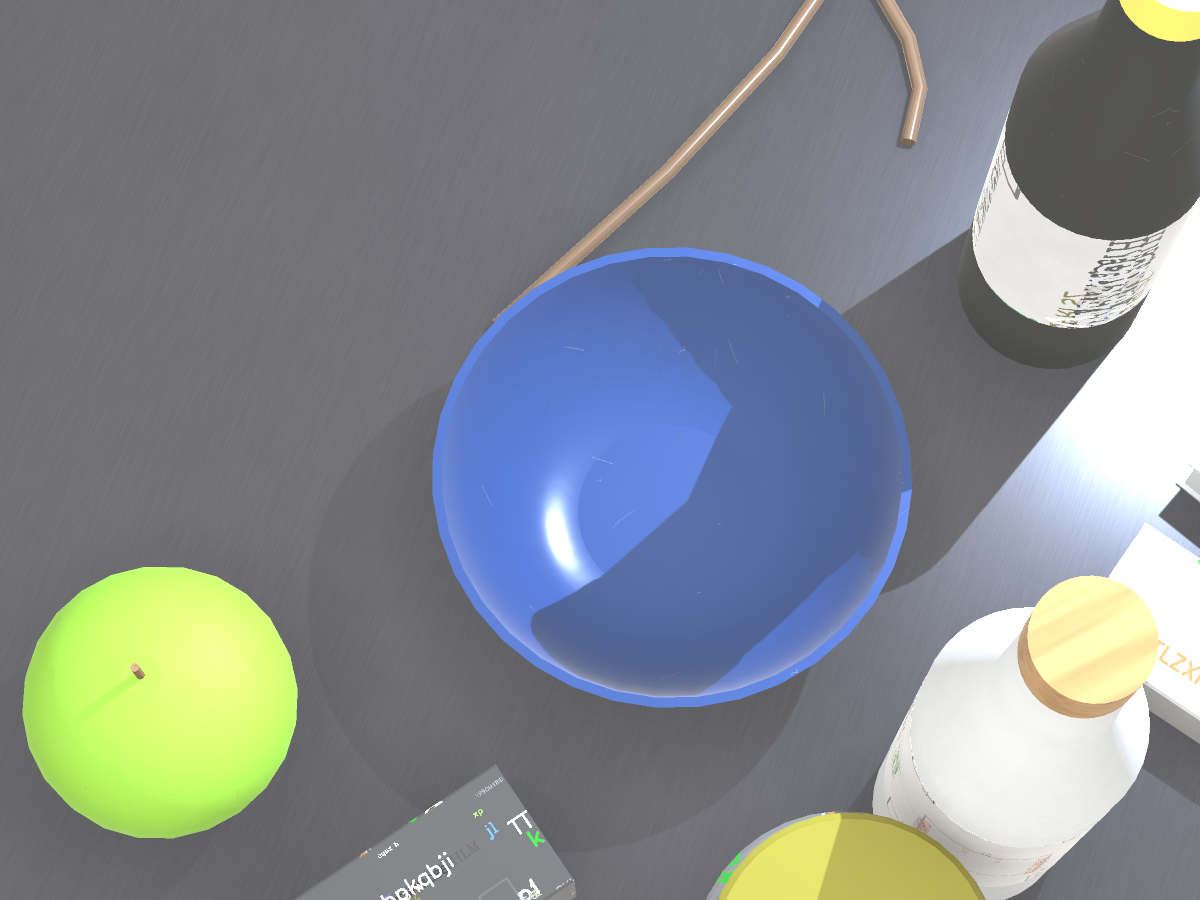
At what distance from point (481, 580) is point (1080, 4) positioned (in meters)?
0.289

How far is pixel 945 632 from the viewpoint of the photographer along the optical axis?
87.1 centimetres

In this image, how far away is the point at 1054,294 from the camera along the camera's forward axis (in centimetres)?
83.4

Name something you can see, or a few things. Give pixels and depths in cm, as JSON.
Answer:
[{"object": "bowl", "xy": [672, 477], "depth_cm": 88.2}]

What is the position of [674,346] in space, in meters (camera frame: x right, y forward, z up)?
(0.024, 0.883, 0.033)

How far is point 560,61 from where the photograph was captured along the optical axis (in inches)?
36.57

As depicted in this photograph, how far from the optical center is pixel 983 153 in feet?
3.013

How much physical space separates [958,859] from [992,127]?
10.46 inches

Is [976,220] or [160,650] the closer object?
[160,650]

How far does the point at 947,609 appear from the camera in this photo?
0.874m

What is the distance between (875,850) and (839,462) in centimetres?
16.3

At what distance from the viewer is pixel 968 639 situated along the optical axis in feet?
2.356

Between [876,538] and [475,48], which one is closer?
[876,538]

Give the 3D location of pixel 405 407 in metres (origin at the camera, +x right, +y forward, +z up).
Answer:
(-0.063, 0.894, 0.014)

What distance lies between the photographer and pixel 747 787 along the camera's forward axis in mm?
858

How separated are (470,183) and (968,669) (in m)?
0.291

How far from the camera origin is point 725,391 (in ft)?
2.908

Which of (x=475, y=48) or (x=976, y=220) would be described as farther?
(x=475, y=48)
